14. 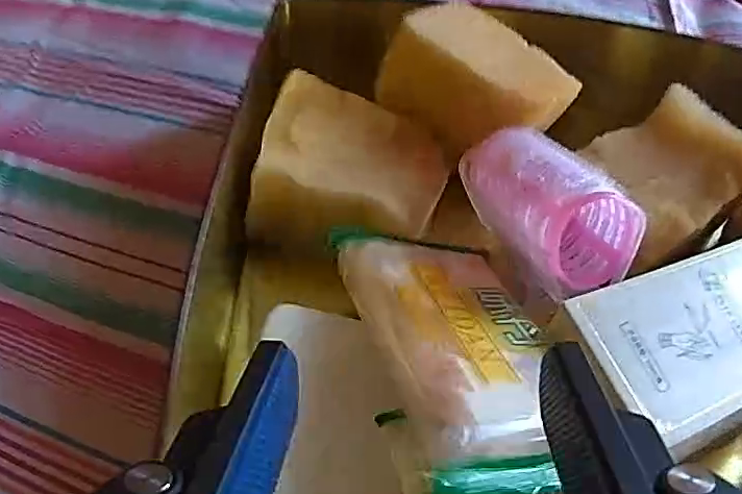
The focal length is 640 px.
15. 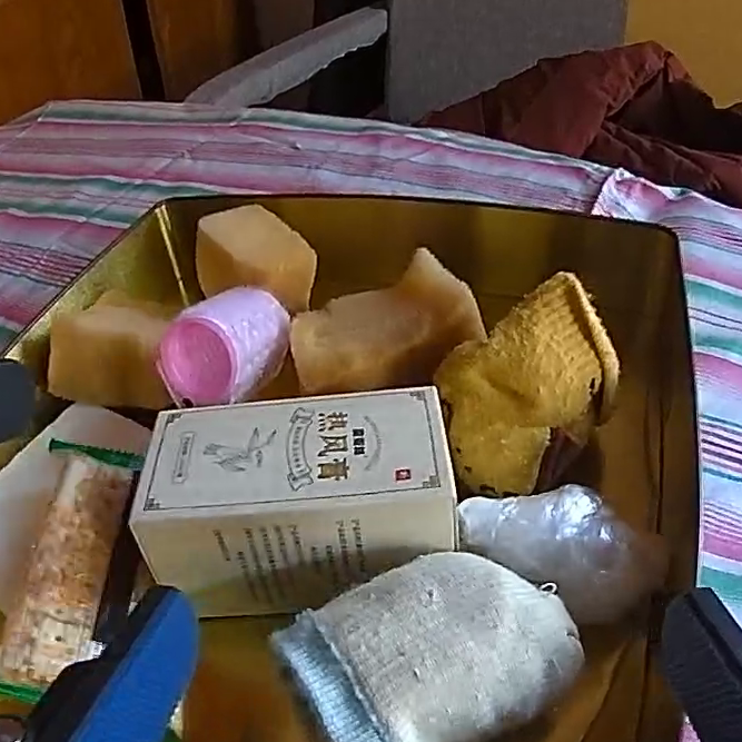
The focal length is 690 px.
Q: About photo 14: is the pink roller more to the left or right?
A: Right
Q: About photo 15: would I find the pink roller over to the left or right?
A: Left
